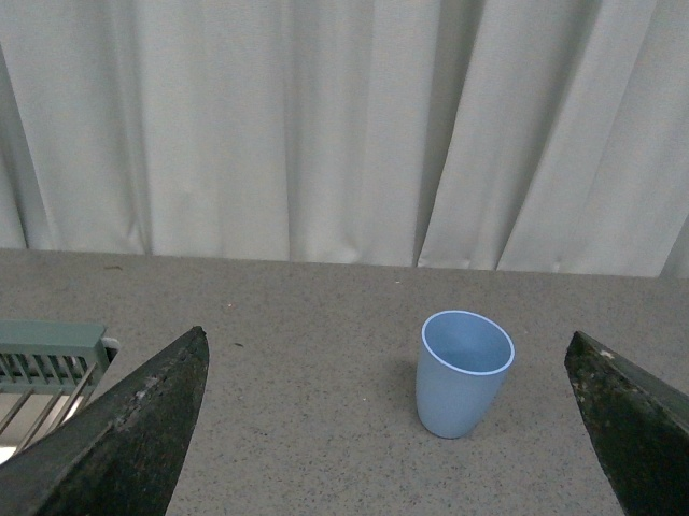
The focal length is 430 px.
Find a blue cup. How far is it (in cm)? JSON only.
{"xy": [464, 372], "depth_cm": 33.8}
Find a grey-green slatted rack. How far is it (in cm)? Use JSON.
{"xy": [48, 357], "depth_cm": 48.3}
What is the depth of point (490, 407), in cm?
44.3
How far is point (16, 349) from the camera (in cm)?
47.4
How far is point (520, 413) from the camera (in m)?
0.440
